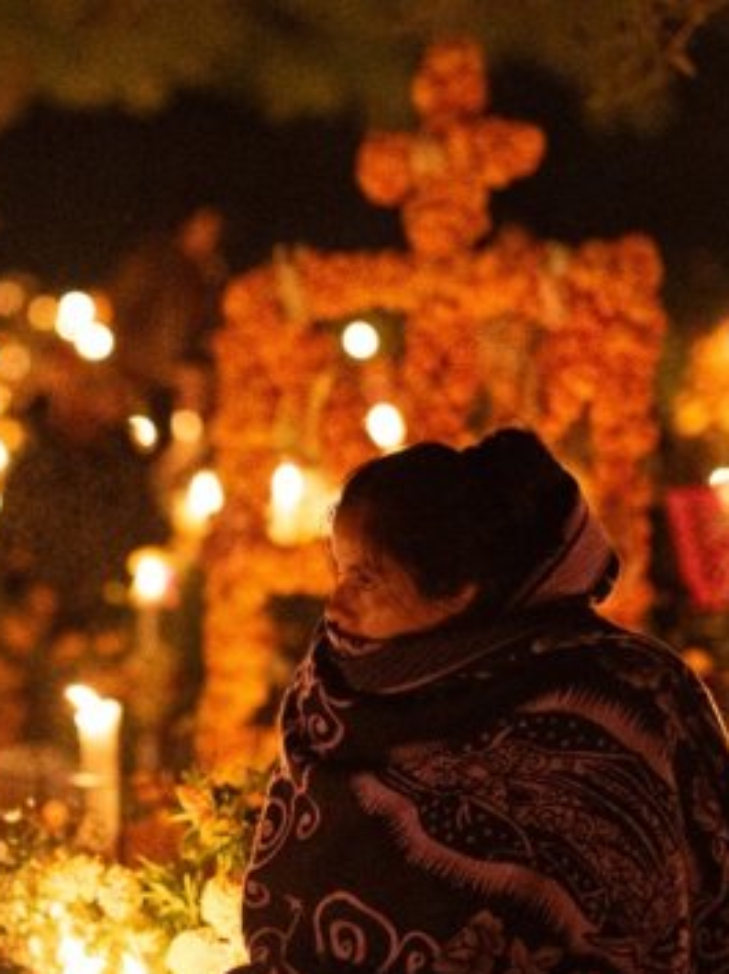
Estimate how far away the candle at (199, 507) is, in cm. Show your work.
Opposite edges: (217, 474), (181, 532)
Real span ≈ 25.7 cm
Apparent span = √((217 − 181)² + (532 − 474)²) = 68 px
Focal length ≈ 2910 px
Depth = focal length × real span ÷ apparent span = 2910 × 25.7 ÷ 68 = 1099.8 cm
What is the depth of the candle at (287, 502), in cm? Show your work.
Opposite edges: (289, 461), (287, 543)
Real span ≈ 24.9 cm
Apparent span = √((289 − 287)² + (543 − 461)²) = 82 px
Depth = focal length × real span ÷ apparent span = 2910 × 24.9 ÷ 82 = 883.6 cm
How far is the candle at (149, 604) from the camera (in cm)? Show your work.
Opposite edges: (152, 548), (152, 658)
Real span ≈ 37.2 cm
Apparent span = 658 − 548 = 110 px
Depth = focal length × real span ÷ apparent span = 2910 × 37.2 ÷ 110 = 984.1 cm
